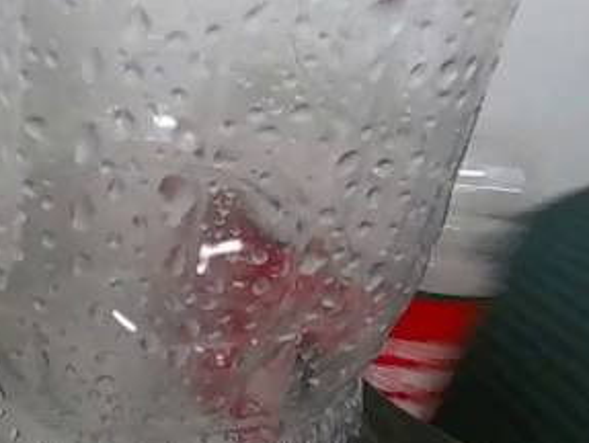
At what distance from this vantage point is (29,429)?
88 mm

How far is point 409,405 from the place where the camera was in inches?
7.42

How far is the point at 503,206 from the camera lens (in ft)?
0.823

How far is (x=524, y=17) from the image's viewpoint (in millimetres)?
227

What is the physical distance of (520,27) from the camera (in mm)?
228

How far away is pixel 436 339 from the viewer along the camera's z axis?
0.182m

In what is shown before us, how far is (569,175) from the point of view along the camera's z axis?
0.845ft

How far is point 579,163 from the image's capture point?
0.257m
